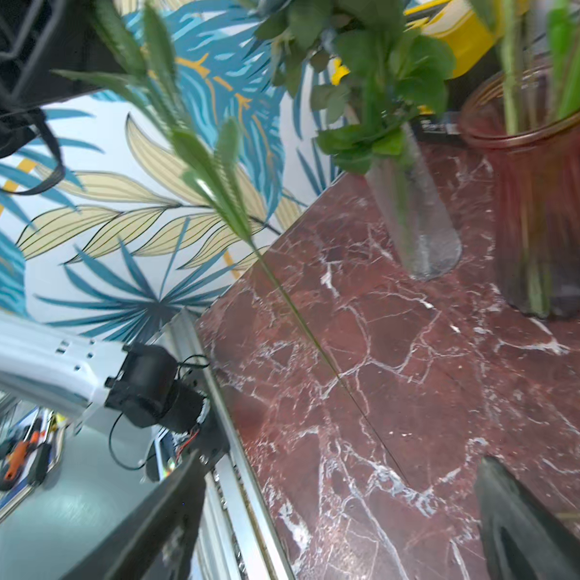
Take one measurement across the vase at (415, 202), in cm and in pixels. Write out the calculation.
True span ≈ 7.1 cm
Edges: (383, 217), (438, 192)
Span in pixels = sqrt((438 - 383)^2 + (217 - 192)^2) = 60 px
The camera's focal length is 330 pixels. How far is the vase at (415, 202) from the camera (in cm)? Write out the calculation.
Depth = focal length * true span / span in pixels = 330 * 7.1 / 60 = 39.0 cm
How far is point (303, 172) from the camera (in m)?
0.813
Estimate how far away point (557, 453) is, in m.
0.282
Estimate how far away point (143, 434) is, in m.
0.571
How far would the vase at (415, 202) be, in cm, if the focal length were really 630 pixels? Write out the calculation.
Depth = focal length * true span / span in pixels = 630 * 7.1 / 60 = 74.5 cm
